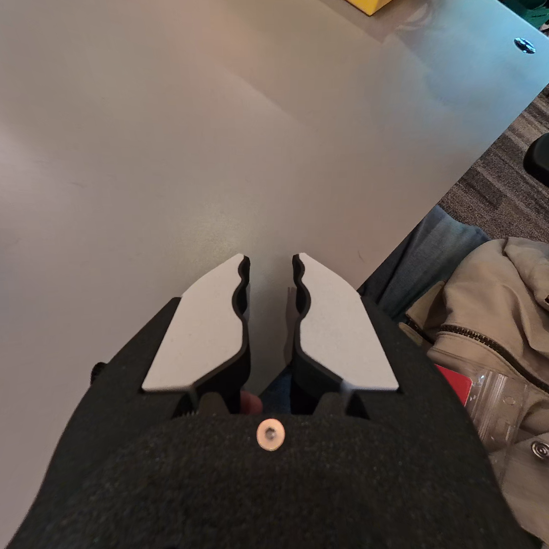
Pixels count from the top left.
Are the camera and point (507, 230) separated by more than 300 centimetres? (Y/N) N
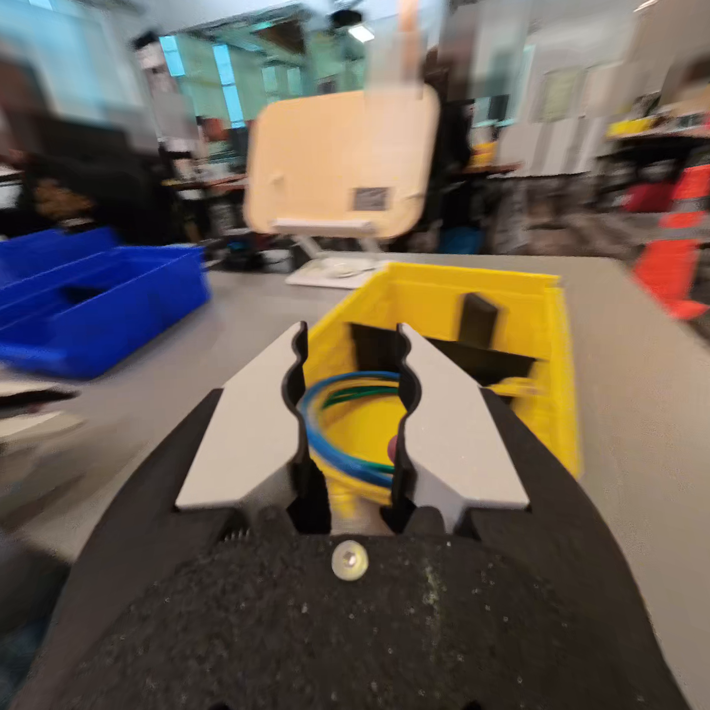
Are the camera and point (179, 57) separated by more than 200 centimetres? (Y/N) Y
